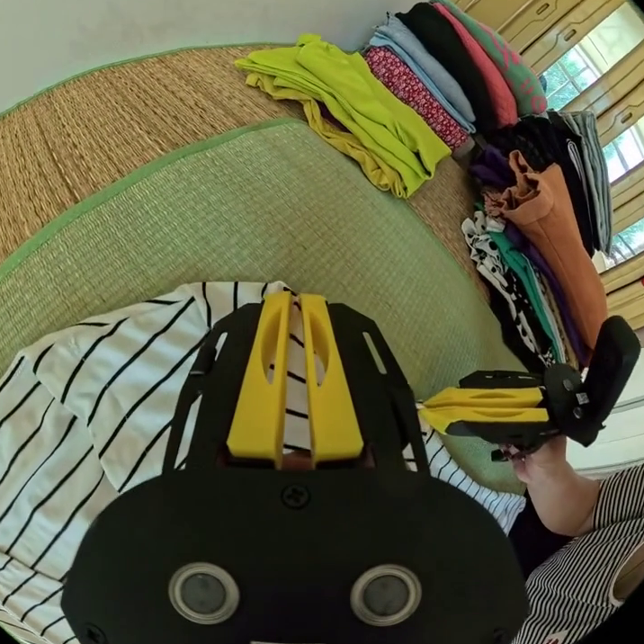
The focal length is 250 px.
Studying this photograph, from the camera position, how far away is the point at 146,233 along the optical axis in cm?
17.6

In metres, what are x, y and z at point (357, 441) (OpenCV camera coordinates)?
(0.011, 0.034, 0.067)

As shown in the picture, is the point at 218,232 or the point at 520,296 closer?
the point at 218,232

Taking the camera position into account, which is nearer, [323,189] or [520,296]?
[323,189]

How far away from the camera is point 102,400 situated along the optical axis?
0.428 ft

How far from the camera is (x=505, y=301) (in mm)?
438

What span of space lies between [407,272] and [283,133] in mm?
262

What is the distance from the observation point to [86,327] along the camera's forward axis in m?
0.131

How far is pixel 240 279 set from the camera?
0.687 ft

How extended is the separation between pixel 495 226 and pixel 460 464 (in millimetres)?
416

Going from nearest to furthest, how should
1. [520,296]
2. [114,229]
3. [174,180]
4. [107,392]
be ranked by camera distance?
[107,392] → [114,229] → [174,180] → [520,296]

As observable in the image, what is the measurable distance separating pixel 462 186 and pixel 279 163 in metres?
0.541

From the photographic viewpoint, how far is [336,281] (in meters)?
0.262

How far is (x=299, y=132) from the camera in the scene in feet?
1.006

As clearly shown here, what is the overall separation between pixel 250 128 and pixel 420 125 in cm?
41.2

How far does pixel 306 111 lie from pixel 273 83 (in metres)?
0.073

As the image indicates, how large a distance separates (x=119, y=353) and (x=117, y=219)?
0.122m

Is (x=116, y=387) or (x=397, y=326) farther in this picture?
(x=397, y=326)

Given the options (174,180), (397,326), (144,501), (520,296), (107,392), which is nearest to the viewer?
(144,501)

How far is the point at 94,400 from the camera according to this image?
127 mm

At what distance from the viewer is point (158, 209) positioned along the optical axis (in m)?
0.186

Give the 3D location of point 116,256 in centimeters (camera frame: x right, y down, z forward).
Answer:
(-16.9, -5.2, 15.9)

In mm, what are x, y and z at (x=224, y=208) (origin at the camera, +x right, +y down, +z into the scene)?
(-95, -112, 220)
